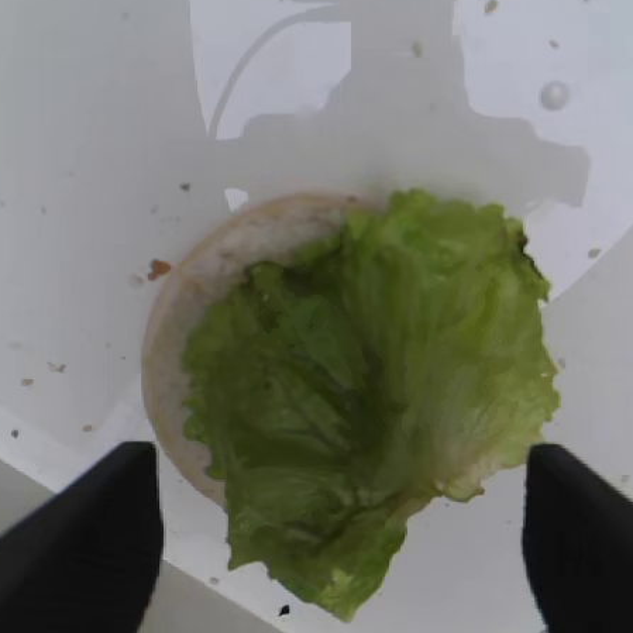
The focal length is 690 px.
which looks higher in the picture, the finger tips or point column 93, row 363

Point column 93, row 363.

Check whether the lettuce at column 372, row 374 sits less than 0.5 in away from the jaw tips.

No.

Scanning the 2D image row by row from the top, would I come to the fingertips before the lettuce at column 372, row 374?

No.

